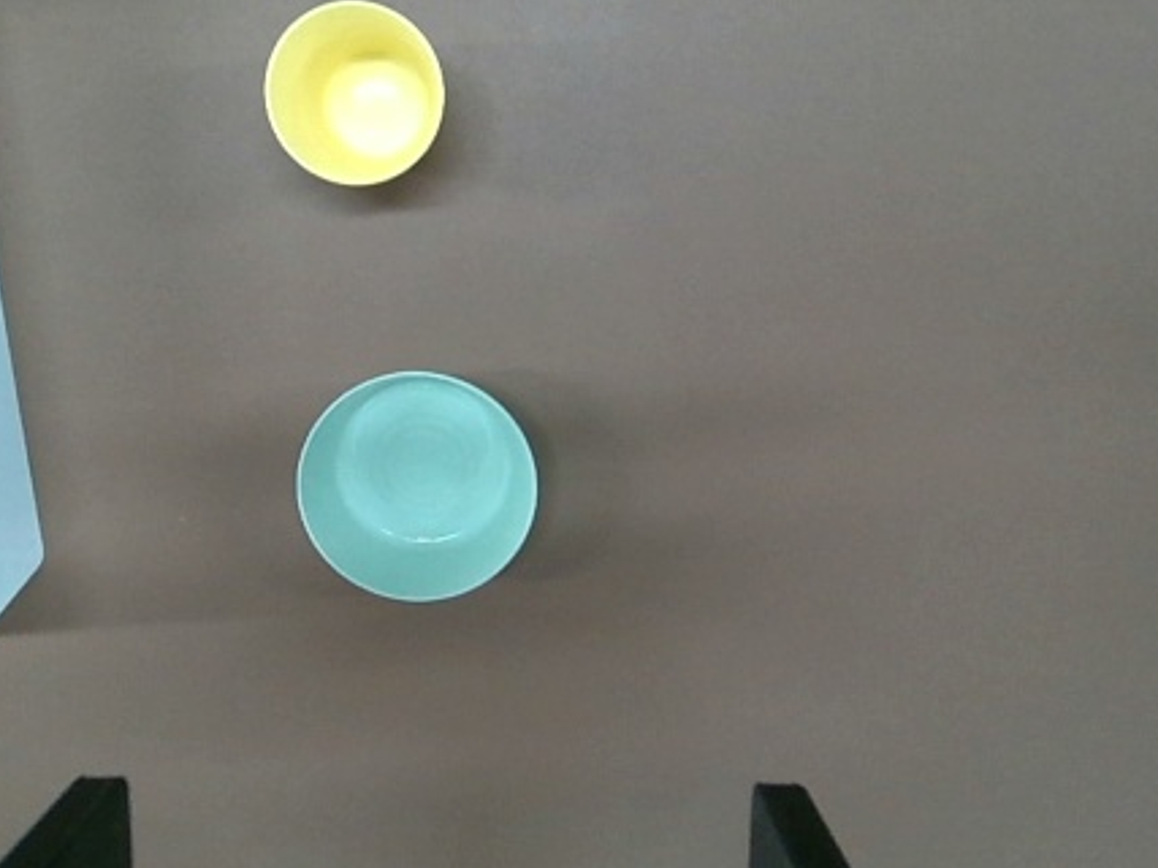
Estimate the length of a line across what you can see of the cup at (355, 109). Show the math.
Actual size ≈ 8.5 cm
Opposite edges: (355, 1), (355, 185)
Size in the image = 185 − 1 = 184 px
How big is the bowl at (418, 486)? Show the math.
Actual size ≈ 12.8 cm
Opposite edges: (296, 486), (538, 486)
Size in the image = 538 − 296 = 242 px
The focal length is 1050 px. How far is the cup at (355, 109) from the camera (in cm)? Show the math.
Distance from the camera = focal length × actual size ÷ size in the image = 1050 × 8.5 ÷ 184 = 48.5 cm
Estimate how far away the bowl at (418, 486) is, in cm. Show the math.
Distance from the camera = focal length × actual size ÷ size in the image = 1050 × 12.8 ÷ 242 = 55.5 cm
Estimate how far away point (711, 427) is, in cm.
56.9
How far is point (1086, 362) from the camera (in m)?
0.56
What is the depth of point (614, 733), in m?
0.61
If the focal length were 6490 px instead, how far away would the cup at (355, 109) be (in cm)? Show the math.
Distance from the camera = focal length × actual size ÷ size in the image = 6490 × 8.5 ÷ 184 = 299.8 cm
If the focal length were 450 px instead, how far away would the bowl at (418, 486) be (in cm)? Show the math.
Distance from the camera = focal length × actual size ÷ size in the image = 450 × 12.8 ÷ 242 = 23.8 cm
